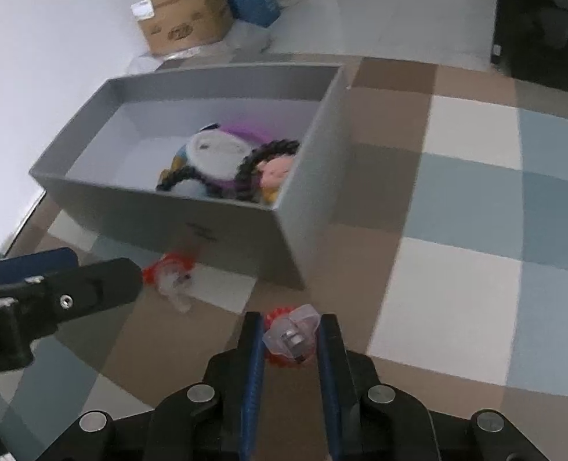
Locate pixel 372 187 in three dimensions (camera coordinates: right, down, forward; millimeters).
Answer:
(49, -24, 195)

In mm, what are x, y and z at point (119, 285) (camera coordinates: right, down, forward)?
(-65, 22, 131)

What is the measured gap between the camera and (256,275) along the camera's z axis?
17.6cm

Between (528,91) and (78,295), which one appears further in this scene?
(528,91)

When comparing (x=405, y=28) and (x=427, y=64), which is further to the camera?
(x=405, y=28)

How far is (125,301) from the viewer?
133 mm

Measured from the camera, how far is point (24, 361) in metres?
0.08

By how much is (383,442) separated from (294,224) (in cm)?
9.0

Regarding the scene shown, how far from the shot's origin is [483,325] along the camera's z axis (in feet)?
0.45

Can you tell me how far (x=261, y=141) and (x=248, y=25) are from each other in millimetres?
1093

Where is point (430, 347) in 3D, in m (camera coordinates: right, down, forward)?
(0.063, 0.050, 0.139)

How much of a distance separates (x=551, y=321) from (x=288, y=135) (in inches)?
7.17

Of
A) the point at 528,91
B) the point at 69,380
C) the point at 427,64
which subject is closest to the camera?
the point at 69,380

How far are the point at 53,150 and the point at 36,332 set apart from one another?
158 millimetres

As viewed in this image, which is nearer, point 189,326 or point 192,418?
point 192,418

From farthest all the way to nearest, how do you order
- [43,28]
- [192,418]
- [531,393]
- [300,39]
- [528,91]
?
[300,39], [43,28], [528,91], [531,393], [192,418]

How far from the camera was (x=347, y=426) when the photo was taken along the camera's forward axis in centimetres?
7.0

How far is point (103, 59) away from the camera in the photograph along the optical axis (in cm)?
95.2

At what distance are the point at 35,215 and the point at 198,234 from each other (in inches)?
8.24

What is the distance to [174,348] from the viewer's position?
0.550 feet

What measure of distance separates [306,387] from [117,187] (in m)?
0.12

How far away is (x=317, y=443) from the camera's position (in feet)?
0.42

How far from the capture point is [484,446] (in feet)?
0.18
